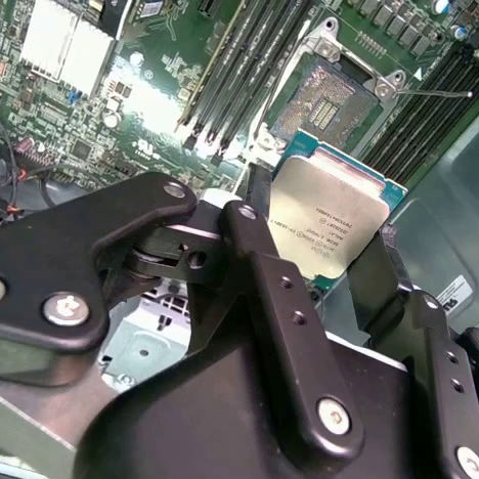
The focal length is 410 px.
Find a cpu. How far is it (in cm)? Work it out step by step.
Pixel: (340, 200)
Opposite edges: (272, 183), (369, 242)
Span in the image = sqrt((369 - 272)^2 + (242 - 183)^2) = 114 px
Physical span: about 4.2 cm
Distance from the camera = focal length * physical span / span in the image = 410 * 4.2 / 114 = 15.1 cm
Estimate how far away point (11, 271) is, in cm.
6.1
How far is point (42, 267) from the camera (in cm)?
6.5
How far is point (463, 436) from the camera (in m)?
0.072
